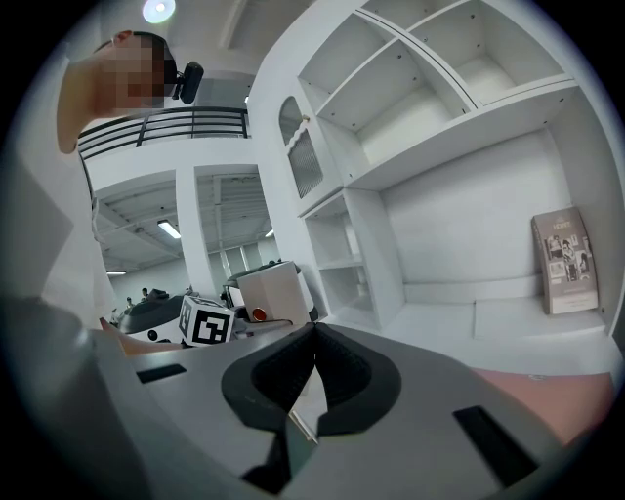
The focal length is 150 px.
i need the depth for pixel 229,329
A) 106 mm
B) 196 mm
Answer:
B)
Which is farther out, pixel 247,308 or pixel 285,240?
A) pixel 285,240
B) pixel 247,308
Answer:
A)
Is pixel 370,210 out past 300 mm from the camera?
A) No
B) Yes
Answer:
B)
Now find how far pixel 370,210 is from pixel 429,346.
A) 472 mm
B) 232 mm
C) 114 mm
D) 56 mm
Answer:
A)
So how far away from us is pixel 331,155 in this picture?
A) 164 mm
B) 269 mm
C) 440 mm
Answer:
C)
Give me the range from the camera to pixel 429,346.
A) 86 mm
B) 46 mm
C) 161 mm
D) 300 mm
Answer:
D)
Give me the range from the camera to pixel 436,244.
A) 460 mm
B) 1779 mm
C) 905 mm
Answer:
A)
